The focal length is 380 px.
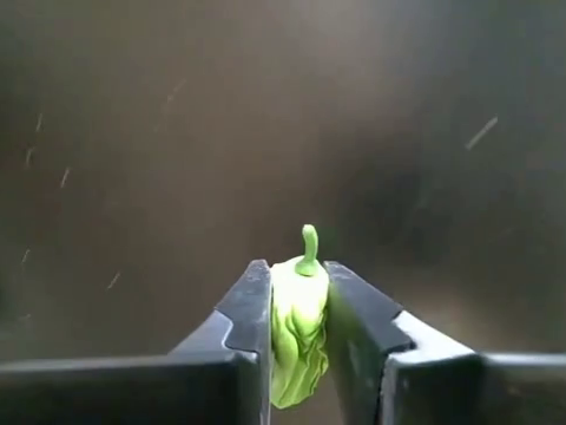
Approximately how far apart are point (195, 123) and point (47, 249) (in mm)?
90

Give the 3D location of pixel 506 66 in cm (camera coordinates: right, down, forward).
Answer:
(6.4, -4.2, 11.2)

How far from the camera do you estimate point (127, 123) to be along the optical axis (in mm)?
144

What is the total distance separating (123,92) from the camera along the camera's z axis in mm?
142

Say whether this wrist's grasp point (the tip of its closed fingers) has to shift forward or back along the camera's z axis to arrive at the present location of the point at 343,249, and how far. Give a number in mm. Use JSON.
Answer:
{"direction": "forward", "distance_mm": 23}

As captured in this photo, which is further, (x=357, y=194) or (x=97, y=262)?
(x=97, y=262)

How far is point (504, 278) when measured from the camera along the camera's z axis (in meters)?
0.122

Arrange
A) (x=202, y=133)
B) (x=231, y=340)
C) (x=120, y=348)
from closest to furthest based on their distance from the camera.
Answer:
(x=231, y=340)
(x=202, y=133)
(x=120, y=348)

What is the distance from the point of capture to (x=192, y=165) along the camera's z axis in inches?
5.54

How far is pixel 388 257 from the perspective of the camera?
12.9cm

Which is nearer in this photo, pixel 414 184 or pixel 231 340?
pixel 231 340

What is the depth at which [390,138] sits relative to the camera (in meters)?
0.123

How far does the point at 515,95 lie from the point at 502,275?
0.055 m

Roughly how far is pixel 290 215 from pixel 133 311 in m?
0.079

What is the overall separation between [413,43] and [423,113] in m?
0.021

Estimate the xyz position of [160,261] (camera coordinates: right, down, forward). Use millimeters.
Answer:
(-48, 19, 150)

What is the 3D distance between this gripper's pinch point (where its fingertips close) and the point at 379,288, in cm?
3.5

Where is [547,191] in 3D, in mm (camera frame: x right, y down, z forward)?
(78, -6, 115)

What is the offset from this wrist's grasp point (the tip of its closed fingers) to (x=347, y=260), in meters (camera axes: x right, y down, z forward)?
(0.015, -0.002, 0.023)

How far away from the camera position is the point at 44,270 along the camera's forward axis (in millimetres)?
165

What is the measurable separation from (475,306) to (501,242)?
2.2cm

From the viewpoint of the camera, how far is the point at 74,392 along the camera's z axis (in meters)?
0.035

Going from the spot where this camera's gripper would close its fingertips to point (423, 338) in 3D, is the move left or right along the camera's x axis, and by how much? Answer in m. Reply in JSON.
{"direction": "right", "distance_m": 0.017}

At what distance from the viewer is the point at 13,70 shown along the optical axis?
0.501ft

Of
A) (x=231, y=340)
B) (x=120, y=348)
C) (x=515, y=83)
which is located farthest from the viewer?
(x=120, y=348)

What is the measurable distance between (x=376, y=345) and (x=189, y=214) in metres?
0.097

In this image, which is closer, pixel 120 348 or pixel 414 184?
pixel 414 184
